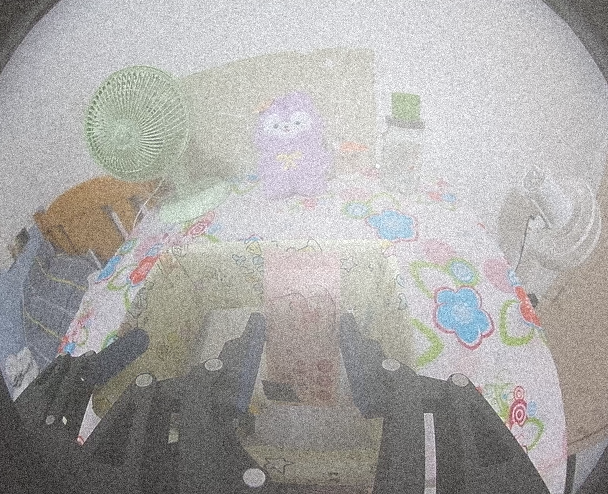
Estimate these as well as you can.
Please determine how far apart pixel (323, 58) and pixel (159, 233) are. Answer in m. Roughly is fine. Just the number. 0.49
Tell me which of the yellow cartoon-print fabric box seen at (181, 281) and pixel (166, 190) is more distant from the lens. pixel (166, 190)
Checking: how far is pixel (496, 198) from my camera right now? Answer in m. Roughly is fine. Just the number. 0.53
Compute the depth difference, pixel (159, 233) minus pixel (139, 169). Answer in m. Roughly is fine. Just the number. 0.09
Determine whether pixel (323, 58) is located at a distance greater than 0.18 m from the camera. Yes
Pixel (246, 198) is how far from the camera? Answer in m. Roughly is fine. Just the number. 0.46
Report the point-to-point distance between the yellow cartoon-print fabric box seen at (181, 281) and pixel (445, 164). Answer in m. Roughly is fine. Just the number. 0.61
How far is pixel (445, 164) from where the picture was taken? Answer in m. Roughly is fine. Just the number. 0.50
